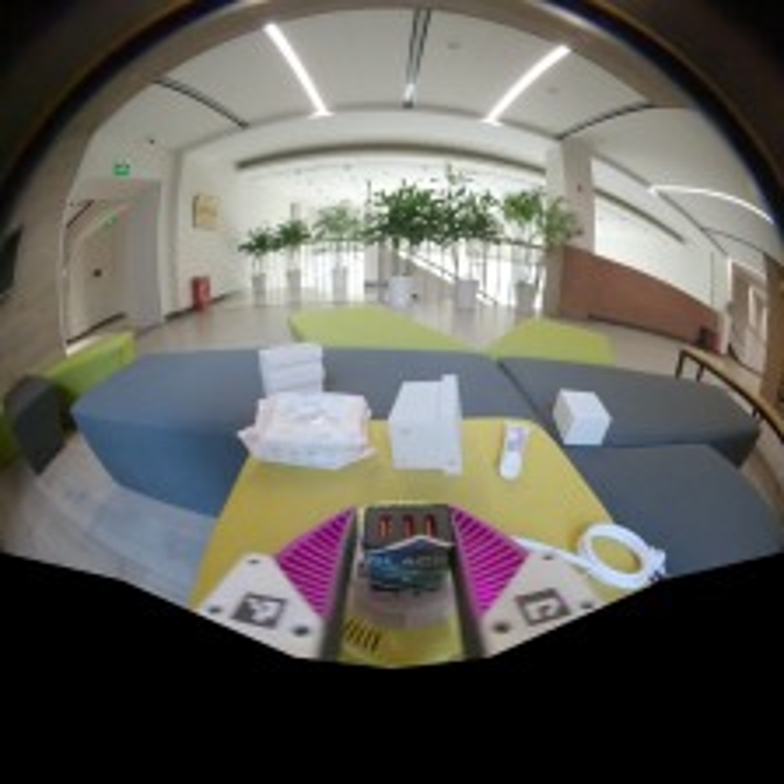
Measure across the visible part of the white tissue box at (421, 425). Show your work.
Real size ≈ 7.1 cm
Edges: (390, 425), (460, 425)
Apparent size = 460 - 390 = 70 px
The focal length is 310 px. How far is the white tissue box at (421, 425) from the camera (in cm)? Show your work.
Distance = focal length × real size / apparent size = 310 × 7.1 / 70 = 31.4 cm
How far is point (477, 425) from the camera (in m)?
0.419
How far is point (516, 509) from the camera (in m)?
0.274
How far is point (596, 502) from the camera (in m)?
0.273
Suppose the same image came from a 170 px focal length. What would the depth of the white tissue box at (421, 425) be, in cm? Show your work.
Distance = focal length × real size / apparent size = 170 × 7.1 / 70 = 17.2 cm
